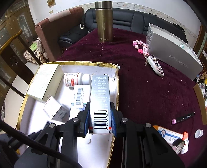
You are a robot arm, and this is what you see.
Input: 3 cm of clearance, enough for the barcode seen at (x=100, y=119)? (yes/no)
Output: yes
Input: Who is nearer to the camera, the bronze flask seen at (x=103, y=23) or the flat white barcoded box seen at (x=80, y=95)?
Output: the flat white barcoded box
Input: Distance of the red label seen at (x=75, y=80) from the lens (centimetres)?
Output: 16.6 cm
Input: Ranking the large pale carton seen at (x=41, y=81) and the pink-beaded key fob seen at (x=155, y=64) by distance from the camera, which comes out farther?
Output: the pink-beaded key fob
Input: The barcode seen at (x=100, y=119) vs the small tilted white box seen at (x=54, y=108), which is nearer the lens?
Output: the barcode
